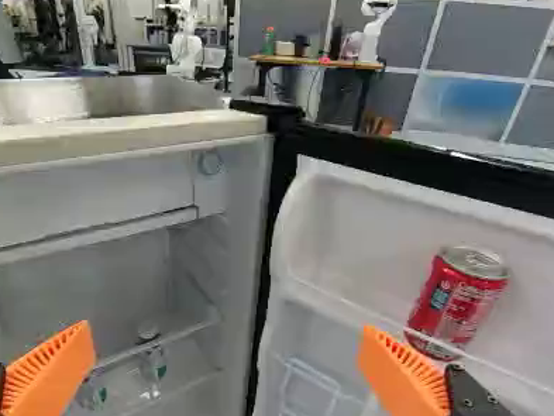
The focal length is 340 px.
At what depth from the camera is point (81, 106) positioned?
374mm

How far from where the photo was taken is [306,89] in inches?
136.15

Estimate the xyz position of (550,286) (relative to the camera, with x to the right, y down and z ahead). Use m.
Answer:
(0.213, 0.064, 0.286)

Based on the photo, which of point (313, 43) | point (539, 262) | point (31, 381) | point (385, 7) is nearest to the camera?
point (31, 381)

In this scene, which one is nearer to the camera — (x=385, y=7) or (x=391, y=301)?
(x=391, y=301)

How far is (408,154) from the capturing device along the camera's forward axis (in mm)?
339

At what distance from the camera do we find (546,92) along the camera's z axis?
3.228 metres

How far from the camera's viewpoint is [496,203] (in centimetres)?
31.3

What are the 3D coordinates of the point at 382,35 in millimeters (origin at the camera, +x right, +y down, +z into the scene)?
(871, -1437, 3225)

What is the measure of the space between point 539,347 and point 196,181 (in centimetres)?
40.9

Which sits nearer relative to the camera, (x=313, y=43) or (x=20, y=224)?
(x=20, y=224)

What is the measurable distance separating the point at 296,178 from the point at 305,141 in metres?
0.042

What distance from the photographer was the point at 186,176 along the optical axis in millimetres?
467

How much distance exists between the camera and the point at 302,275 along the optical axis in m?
0.397

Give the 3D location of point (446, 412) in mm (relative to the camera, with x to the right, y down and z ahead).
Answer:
(59, 72, 118)

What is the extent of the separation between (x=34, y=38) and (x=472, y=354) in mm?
8901

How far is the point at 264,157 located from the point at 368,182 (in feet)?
0.429

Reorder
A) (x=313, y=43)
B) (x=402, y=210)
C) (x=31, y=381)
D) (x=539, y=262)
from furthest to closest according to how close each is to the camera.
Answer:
(x=313, y=43)
(x=402, y=210)
(x=539, y=262)
(x=31, y=381)

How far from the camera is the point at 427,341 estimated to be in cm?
32.1

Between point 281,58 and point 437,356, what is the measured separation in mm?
2916

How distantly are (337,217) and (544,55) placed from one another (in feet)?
11.902

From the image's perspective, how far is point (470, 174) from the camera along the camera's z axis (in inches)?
12.59
